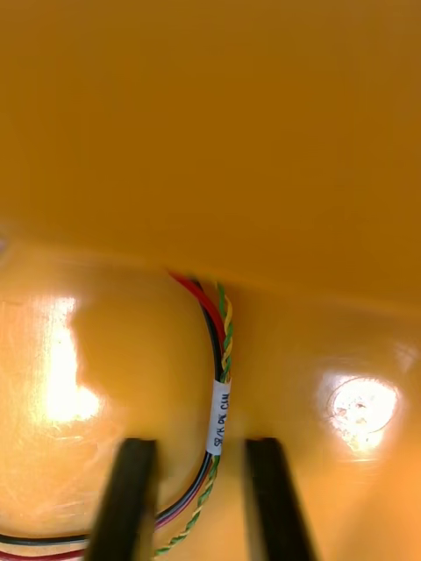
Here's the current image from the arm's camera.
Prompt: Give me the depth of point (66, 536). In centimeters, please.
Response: 11.0cm

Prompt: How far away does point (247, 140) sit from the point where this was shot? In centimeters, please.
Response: 7.5cm

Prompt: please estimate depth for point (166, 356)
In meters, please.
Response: 0.090m

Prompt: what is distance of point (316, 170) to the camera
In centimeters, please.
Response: 7.7cm

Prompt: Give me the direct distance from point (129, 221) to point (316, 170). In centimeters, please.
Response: 4.3cm

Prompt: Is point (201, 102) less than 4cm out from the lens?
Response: no

